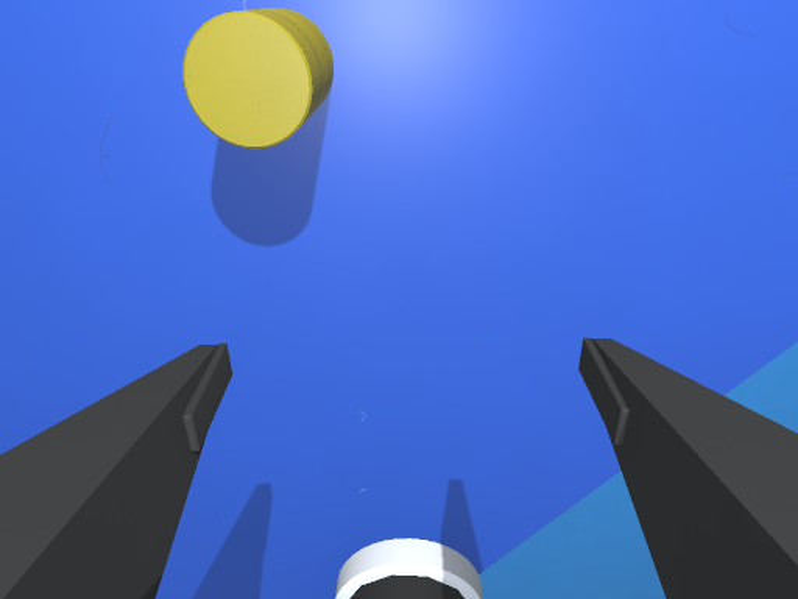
From the jaws, how far left or right is the cylinder? Use millimetres. A rough figure will do. Leave out the unit. Use signs: + is right. -> -44
From the camera's perspective on the wrist, up or down to point at the cylinder? -> up
what sideways move puts the gripper in line with pixel (494, 167)? Use millimetres. A rough figure will do. Leave out the unit. Positive means right. -> 38
Fingertip proximity: pixel (543, 203) or pixel (39, 387)? -> pixel (543, 203)
How far do you have to raise or lower the gripper, in its own frame, to point straight at pixel (494, 167)? Use millimetres. A rough figure will do. Leave out the unit. Positive means up. -> 8
What is the projected distance from the fingertips to the cylinder along the approach direction? Use millimetres. A rough figure will do. Leave out the unit. -> 80
How far is pixel (494, 167) in front of your fingers, counting only the gripper's forward direction? Use millimetres. A rough figure will do. Leave out the unit. -> 129
